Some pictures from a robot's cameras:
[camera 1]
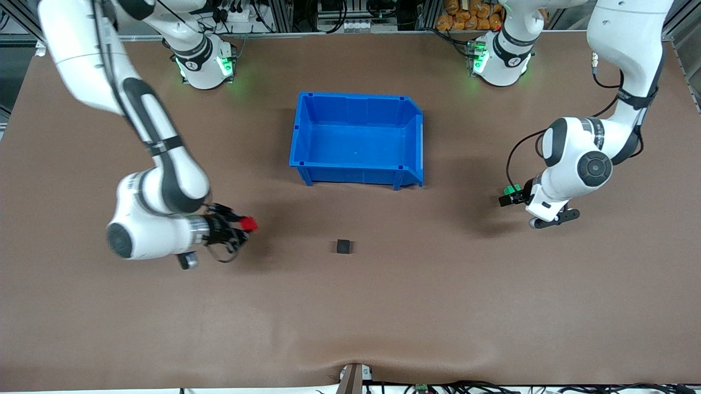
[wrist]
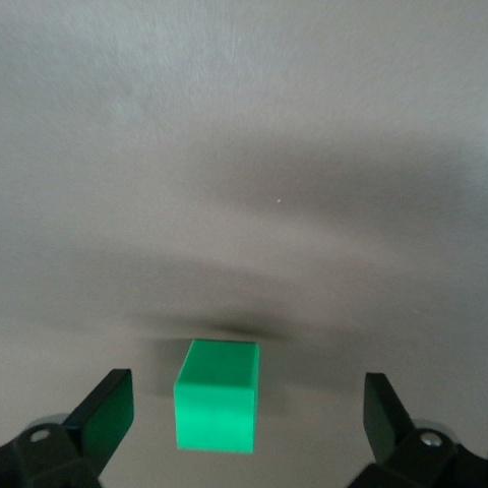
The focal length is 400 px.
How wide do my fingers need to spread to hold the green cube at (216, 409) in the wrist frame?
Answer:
About 36 mm.
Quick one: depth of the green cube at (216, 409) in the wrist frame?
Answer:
About 167 mm.
